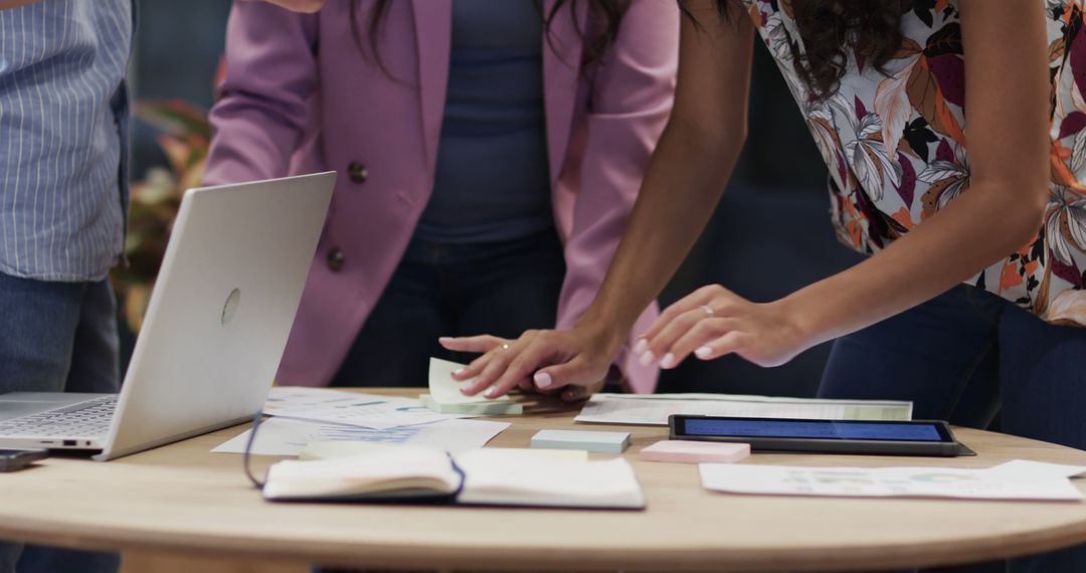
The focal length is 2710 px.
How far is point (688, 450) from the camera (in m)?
2.167
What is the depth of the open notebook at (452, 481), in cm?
199.3
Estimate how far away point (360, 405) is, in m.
2.414
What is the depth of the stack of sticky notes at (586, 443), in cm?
221.8
